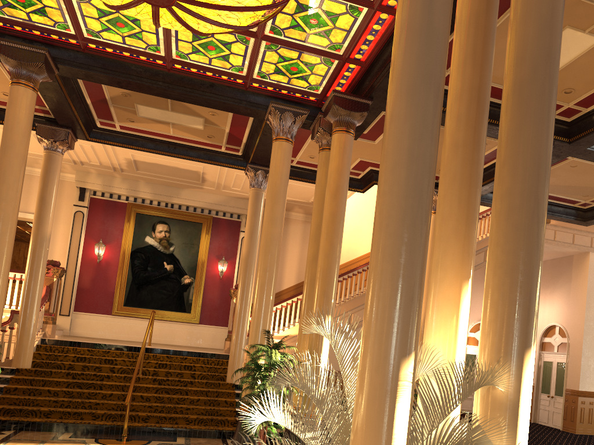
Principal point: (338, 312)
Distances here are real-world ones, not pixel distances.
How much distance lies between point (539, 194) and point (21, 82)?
772cm

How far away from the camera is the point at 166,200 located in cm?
1533

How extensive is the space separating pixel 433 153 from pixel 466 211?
3.54ft

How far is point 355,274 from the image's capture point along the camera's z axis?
44.5ft

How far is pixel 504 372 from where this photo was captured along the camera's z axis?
10.3 feet

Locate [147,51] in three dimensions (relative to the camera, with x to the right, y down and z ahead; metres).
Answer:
(-2.95, -3.99, 7.72)

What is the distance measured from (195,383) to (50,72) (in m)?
6.31

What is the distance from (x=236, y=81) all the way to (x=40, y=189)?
4949 mm

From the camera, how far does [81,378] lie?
10329 millimetres

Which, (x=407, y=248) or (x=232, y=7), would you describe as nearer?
(x=407, y=248)

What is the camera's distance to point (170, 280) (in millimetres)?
15607

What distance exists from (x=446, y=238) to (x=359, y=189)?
9.08m

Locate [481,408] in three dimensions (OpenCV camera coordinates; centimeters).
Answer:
(93, 61, 321)

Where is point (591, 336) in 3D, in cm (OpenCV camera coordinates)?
(801, 78, 1584)

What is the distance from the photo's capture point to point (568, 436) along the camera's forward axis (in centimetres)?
1484

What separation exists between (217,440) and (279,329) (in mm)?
7086

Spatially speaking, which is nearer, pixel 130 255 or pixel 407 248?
pixel 407 248

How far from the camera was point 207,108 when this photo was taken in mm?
9498

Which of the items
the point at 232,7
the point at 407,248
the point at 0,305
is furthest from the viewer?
the point at 0,305

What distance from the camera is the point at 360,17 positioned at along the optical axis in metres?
6.44

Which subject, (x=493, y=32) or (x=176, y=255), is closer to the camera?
(x=493, y=32)

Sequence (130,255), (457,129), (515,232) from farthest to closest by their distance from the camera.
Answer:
(130,255) > (457,129) > (515,232)

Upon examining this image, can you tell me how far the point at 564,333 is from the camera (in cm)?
1673
